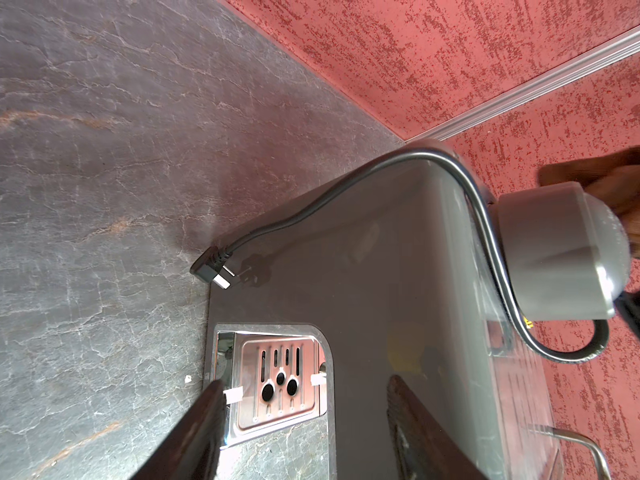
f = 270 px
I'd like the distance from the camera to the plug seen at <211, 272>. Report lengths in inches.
around 9.6 in
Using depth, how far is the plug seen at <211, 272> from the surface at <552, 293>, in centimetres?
around 24.0 cm
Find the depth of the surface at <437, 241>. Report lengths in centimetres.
around 13.4 cm
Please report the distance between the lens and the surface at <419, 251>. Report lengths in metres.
around 0.138 m
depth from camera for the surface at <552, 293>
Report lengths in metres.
around 0.144 m
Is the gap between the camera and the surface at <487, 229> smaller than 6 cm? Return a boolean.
false
